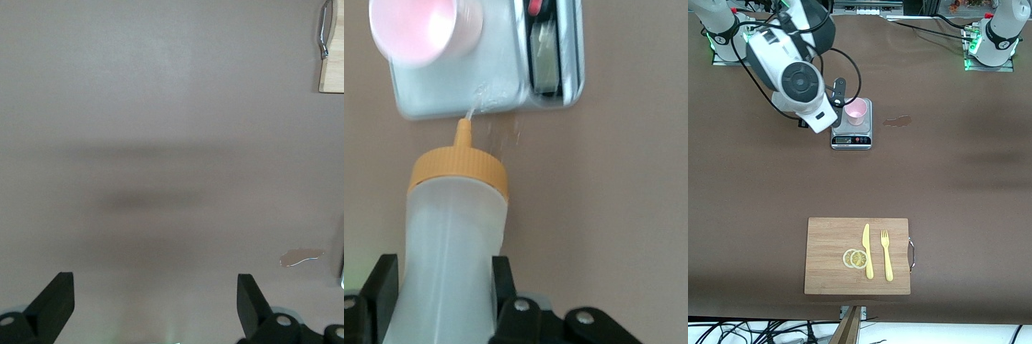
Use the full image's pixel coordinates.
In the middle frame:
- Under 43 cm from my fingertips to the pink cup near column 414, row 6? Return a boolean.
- true
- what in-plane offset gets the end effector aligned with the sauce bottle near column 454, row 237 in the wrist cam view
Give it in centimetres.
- right: 0 cm, up: 2 cm
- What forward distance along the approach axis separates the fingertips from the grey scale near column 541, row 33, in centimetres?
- approx. 19 cm
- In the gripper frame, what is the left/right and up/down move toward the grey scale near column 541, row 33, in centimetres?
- right: 8 cm, up: 14 cm
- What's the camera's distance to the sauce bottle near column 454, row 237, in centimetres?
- approx. 16 cm
